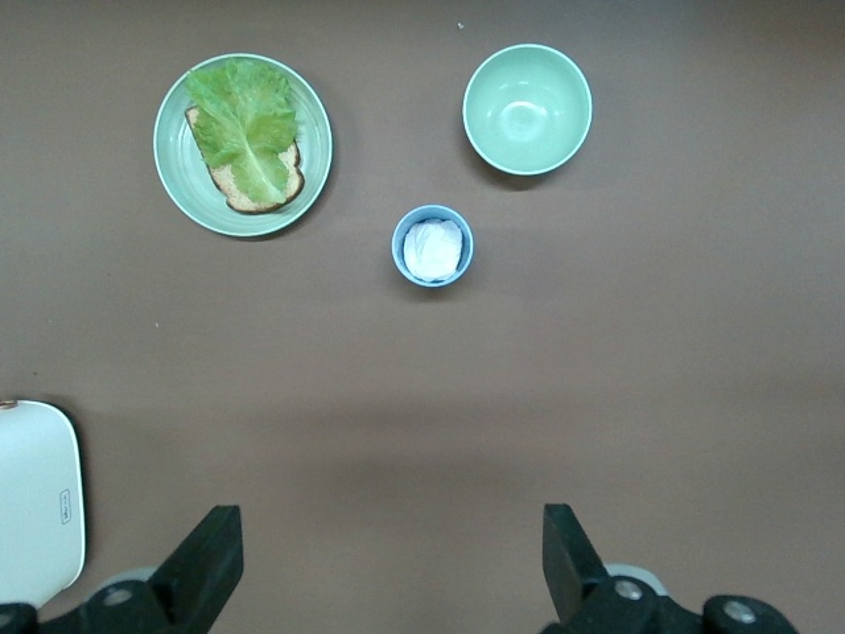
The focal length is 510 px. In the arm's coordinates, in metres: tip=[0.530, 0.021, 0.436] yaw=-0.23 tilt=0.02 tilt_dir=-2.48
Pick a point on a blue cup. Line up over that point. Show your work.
Blue cup: pixel (429, 211)
Going straight down, the gripper lands at: (423, 336)
Error right in the picture ~ 0.012 m
Error up in the picture ~ 0.138 m
Picture right, in the arm's axes = (cos(yaw), sin(yaw)) = (cos(-0.23), sin(-0.23)) = (0.974, -0.228)
Picture up, in the arm's axes = (-sin(yaw), cos(yaw)) = (0.228, 0.974)
Move = error right * picture right + error up * picture up = 0.012 * (0.974, -0.228) + 0.138 * (0.228, 0.974) = (0.043, 0.132) m
Target = tip + move = (0.530, 0.021) + (0.043, 0.132) = (0.573, 0.153) m
Length of the move = sqrt(0.043**2 + 0.132**2) = 0.139 m
Lined up to begin with (within 0.02 m)? 0.139 >= 0.02, so no
